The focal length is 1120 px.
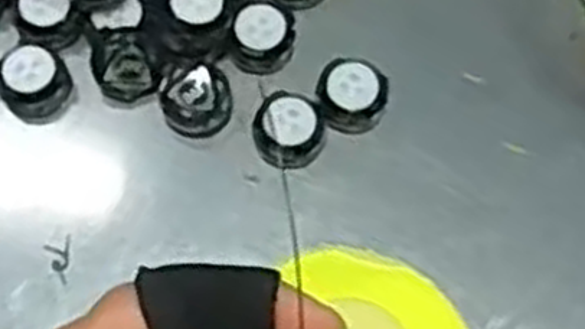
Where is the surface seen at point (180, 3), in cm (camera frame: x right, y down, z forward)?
(-4.3, -6.1, 42.9)

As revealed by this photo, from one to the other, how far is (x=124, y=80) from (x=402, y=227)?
0.400ft

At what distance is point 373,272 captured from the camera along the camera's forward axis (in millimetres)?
411

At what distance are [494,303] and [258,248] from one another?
9.1 cm

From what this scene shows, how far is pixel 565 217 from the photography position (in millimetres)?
434

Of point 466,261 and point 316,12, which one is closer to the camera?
point 466,261

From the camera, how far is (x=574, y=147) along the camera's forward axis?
448mm

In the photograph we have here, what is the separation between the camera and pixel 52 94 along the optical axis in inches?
17.13

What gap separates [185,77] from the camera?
0.434m

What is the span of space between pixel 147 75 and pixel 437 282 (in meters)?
0.137

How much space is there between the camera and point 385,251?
42.5 cm

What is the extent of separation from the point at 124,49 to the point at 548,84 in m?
0.173

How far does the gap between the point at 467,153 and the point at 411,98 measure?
3.2 centimetres

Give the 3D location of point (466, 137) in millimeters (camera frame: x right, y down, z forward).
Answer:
(69, -10, 447)

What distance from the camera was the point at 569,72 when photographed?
46.8 centimetres

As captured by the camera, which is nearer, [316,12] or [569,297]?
[569,297]

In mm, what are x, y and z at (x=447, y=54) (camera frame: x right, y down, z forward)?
(63, -45, 463)

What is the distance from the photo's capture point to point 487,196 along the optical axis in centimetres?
43.7

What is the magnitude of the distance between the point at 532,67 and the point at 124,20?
6.60 inches

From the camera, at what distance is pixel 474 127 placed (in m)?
0.449
